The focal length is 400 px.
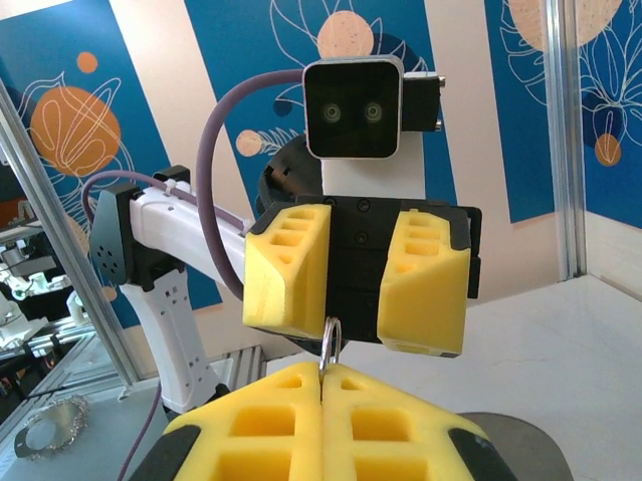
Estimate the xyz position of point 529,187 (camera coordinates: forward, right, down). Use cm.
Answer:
(82.5, 43.8, -11.2)

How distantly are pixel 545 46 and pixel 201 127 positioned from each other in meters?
0.665

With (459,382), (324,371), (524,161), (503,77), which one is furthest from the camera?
(524,161)

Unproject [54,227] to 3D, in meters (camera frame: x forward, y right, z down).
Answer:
(0.743, -0.508, -0.025)

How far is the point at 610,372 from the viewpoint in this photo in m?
0.577

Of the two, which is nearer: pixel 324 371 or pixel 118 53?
pixel 324 371

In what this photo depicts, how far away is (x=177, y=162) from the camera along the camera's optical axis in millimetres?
757

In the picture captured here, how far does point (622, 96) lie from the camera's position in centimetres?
65.0

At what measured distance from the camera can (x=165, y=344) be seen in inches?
18.69

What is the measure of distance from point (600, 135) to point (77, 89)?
0.954 metres

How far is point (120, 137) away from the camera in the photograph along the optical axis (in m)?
0.735

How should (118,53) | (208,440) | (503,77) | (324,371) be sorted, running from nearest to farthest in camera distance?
(208,440)
(324,371)
(118,53)
(503,77)

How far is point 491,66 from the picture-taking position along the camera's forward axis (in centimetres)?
74.7

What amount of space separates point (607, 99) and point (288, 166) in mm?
693

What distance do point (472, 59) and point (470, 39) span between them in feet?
0.116

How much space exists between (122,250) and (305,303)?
0.331 meters

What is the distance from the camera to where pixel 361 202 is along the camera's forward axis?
17.7 centimetres

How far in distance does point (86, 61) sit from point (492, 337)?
0.880m

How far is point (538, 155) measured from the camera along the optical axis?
0.805m

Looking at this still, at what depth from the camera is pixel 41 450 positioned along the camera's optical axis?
72.0 cm

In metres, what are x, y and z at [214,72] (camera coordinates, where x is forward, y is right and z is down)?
(0.715, -0.194, -0.306)

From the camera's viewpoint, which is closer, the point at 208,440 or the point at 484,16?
the point at 208,440
